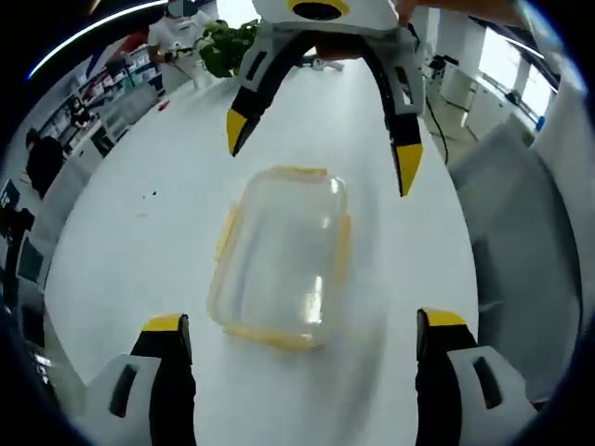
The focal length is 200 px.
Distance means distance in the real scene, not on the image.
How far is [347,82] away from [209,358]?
81.1 centimetres

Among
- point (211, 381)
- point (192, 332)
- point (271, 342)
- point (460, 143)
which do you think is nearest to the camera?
point (271, 342)

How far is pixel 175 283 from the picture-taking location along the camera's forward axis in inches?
8.85

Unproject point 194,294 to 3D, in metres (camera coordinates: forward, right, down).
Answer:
(0.218, -0.140, 0.091)

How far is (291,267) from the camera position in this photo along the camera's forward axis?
0.233m

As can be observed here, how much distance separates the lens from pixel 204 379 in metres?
0.159

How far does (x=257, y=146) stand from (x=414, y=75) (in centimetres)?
32.5

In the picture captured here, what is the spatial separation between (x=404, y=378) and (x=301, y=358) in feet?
0.415

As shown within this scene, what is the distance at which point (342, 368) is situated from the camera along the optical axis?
16.8 cm

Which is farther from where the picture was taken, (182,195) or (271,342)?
(182,195)

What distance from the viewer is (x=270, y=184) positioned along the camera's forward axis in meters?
0.305

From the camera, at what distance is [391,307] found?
0.201 metres

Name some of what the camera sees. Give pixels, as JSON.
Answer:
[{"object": "table", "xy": [130, 242]}]

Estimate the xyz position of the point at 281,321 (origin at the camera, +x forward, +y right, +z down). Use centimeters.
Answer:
(20.1, -2.3, 10.8)

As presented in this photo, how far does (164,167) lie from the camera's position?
0.362 m

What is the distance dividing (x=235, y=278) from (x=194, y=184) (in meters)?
0.203

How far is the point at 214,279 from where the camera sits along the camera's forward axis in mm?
229

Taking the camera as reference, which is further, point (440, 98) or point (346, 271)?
point (440, 98)
